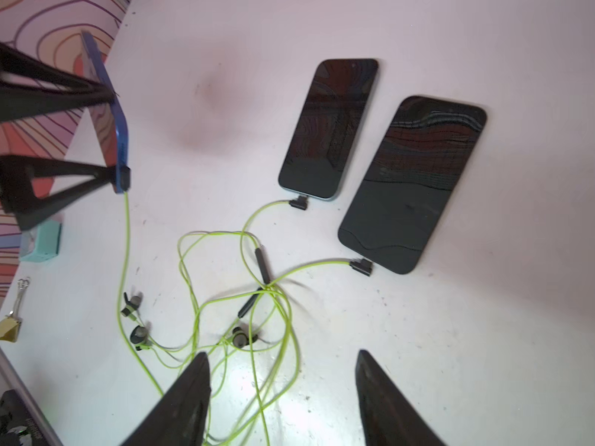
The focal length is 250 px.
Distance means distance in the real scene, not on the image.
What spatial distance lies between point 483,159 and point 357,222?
0.372 ft

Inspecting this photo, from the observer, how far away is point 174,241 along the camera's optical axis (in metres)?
0.324

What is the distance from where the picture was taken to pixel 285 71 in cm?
31.9

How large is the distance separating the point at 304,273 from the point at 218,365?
13.2 centimetres

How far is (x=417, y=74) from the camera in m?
0.257

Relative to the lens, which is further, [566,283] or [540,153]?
[540,153]

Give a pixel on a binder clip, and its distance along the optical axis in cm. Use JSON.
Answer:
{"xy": [10, 328], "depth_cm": 40.0}

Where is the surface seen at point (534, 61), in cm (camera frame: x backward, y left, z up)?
(-22.3, -20.0, 12.7)

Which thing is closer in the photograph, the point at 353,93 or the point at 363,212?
the point at 363,212

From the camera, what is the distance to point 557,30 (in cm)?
22.3

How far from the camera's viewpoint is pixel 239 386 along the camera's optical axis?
0.248 m

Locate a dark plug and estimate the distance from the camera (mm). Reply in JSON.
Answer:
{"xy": [125, 177], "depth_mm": 203}

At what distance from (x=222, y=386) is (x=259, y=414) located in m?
0.047

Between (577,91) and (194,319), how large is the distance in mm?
401

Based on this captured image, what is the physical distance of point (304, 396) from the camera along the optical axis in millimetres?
226

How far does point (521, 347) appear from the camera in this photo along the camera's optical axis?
185 mm

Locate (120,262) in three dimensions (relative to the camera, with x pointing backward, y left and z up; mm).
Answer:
(-352, 260, -54)

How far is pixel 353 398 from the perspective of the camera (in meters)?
0.212

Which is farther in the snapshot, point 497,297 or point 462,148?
point 462,148

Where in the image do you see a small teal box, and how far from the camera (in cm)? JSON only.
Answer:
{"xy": [41, 241], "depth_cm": 40.2}
